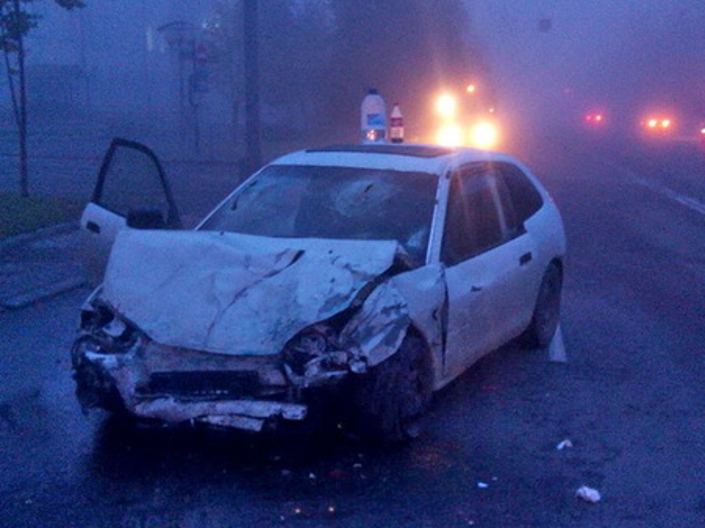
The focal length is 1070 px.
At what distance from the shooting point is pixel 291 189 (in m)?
7.28

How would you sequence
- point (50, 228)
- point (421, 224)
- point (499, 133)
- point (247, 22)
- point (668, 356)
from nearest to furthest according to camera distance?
point (421, 224), point (668, 356), point (50, 228), point (247, 22), point (499, 133)

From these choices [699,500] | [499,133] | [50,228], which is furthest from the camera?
[499,133]

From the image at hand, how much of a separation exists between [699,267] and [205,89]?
18.4 meters

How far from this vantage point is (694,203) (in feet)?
69.0

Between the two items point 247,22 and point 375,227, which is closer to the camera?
point 375,227

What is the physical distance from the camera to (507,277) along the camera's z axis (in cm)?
722

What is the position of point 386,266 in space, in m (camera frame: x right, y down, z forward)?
(0.19, 0.01, 5.90)

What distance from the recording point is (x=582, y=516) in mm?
5084

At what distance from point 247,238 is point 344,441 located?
1.39 meters

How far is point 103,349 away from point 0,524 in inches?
43.9

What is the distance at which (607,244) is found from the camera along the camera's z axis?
14.9 metres

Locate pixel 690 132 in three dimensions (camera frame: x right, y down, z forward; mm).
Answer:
(24477, -9557, 77381)

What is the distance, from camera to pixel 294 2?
47.3m

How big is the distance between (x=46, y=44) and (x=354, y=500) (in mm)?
62217

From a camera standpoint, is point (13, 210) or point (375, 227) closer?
point (375, 227)

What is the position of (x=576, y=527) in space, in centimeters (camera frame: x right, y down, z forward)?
(105, 124, 495)

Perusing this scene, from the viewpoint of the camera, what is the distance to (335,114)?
4507 cm

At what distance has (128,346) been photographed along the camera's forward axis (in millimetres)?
5679

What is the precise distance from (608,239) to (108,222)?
9.29m

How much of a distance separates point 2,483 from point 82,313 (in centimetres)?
105

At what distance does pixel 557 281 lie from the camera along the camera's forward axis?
8.69m

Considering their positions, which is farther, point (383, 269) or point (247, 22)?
point (247, 22)
